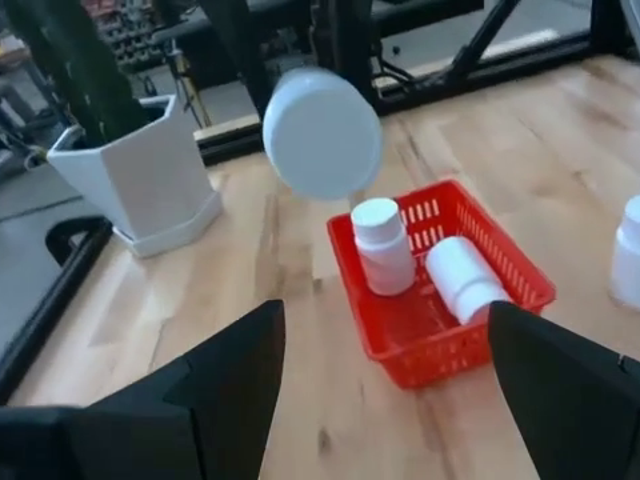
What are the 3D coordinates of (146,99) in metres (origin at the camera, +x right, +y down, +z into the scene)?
(-0.201, -0.164, 0.516)

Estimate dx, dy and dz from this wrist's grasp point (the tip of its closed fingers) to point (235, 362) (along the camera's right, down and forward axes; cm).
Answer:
(-3.2, 0.0, -3.6)

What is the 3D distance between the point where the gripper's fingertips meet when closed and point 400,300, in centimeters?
23.8

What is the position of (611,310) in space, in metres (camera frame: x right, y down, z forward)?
(0.196, 0.047, 0.276)

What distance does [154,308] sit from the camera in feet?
1.416

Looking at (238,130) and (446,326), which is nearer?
(446,326)

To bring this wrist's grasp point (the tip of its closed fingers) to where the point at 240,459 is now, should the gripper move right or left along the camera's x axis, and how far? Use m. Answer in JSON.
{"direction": "left", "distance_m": 0.032}

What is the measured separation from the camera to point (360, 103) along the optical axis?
0.430ft

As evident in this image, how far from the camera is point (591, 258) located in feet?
1.034

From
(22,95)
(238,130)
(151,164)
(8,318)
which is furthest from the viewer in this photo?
(22,95)

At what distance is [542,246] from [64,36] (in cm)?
46.7

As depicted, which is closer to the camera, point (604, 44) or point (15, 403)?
point (15, 403)

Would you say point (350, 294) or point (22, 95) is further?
point (22, 95)

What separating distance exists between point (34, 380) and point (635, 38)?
0.784 metres

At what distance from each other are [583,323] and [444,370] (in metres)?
0.101

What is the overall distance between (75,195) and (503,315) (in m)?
3.377

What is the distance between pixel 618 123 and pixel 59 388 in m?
0.607

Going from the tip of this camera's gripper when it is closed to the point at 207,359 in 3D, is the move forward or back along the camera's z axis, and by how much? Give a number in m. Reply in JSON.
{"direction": "back", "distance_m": 0.034}

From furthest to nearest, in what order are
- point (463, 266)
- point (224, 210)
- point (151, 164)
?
point (224, 210) → point (151, 164) → point (463, 266)

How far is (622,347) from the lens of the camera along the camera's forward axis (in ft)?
0.834

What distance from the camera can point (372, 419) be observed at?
0.270m

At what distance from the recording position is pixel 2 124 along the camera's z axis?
3582 mm

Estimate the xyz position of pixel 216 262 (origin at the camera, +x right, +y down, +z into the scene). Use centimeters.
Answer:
(-10.8, 2.3, 46.4)

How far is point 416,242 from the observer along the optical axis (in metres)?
0.370

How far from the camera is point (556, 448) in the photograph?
7.5 cm

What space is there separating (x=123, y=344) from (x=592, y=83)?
62.0 cm

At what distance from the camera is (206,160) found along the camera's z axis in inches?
26.26
